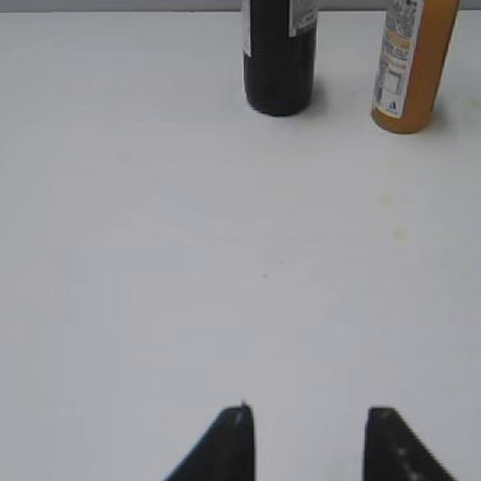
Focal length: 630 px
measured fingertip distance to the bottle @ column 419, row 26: 41 centimetres
